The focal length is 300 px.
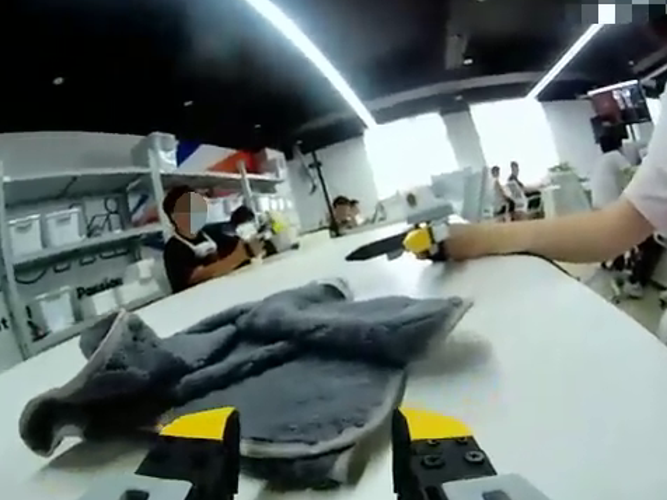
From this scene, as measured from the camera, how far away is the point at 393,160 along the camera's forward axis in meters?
5.773

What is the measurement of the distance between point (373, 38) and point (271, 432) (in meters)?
4.041

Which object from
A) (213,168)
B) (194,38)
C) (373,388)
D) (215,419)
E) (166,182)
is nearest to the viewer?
(215,419)

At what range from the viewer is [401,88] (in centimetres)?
477.4

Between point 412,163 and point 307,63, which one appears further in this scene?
point 412,163

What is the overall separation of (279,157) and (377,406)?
19.591 ft

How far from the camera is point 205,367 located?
0.190m

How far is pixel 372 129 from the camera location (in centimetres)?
582.9

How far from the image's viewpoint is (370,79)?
4.181 metres

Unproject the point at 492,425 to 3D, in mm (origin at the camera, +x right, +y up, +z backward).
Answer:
(79, -81, -110)

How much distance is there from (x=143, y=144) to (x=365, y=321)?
10.722 ft

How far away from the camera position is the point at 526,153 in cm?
489.4

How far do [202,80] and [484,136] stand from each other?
5.070 meters

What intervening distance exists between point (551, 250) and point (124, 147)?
12.361 feet

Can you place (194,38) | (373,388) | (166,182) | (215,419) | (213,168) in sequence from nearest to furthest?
(215,419)
(373,388)
(194,38)
(166,182)
(213,168)

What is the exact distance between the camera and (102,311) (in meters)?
1.707

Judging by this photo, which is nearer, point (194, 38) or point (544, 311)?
point (544, 311)

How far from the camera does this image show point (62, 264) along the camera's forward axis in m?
1.802

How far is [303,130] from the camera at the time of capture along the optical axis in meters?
5.499

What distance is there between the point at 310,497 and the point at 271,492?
1.9 cm

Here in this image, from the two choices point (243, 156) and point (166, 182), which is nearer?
point (166, 182)

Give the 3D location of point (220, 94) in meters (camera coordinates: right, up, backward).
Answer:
(-1.361, 1.993, -3.185)

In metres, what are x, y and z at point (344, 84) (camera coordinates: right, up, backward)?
(0.170, 2.215, -3.543)
